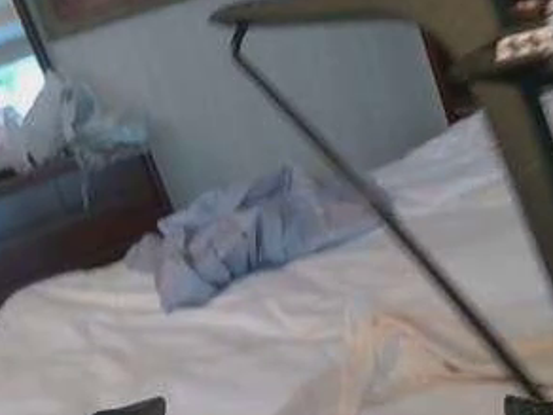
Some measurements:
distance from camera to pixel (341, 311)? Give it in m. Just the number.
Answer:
0.803
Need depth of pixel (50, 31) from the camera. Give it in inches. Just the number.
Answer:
130.4
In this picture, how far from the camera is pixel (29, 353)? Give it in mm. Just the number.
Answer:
1132
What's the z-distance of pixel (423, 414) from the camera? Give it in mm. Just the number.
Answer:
517
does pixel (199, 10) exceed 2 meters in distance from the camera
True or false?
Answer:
True.
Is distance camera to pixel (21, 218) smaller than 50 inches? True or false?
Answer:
False.
